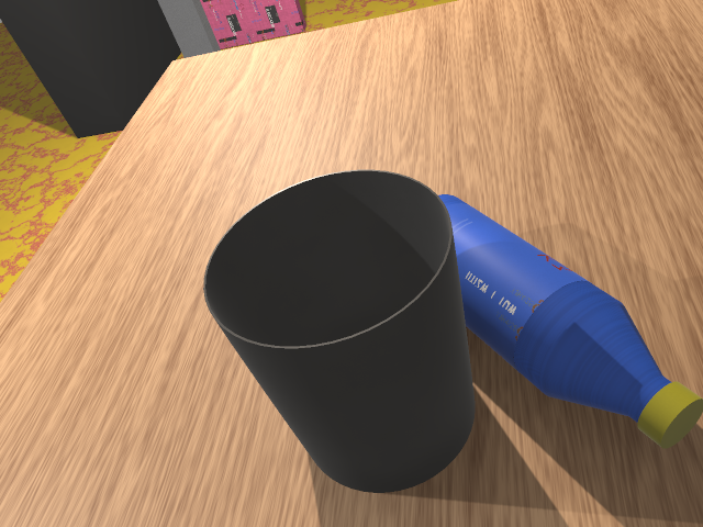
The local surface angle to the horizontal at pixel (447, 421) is 87°.
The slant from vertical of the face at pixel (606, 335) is 64°.
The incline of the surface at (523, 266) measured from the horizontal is 4°.
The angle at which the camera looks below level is 41°.
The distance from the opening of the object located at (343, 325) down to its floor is 5.3 inches.
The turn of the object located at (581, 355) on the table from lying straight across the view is 58°.
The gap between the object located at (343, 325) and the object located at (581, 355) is 0.4 inches.
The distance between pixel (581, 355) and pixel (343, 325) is 6.0 inches.
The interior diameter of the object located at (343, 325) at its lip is 4.6 inches.
